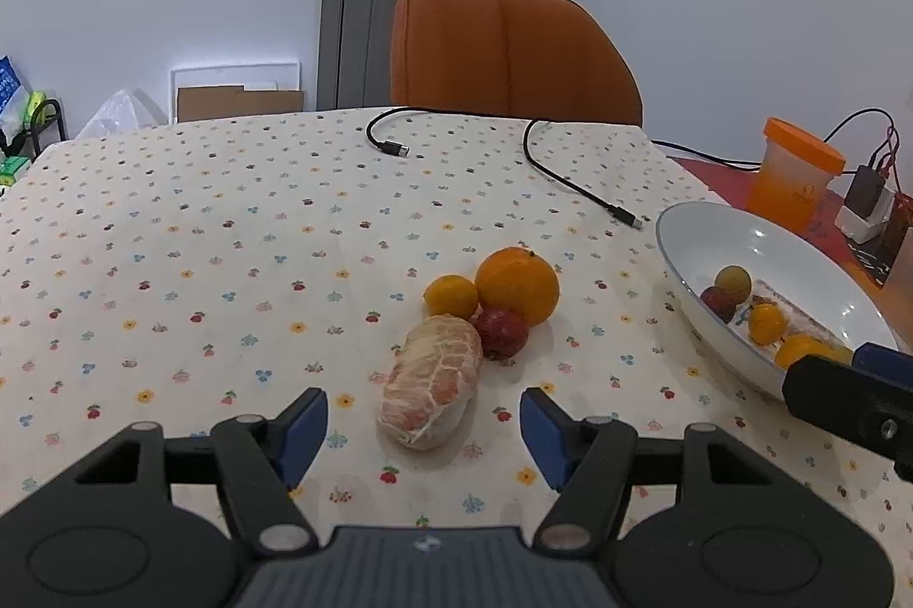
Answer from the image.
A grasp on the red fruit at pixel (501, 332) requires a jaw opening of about 23 mm.
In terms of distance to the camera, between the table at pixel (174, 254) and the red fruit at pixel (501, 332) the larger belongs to the table.
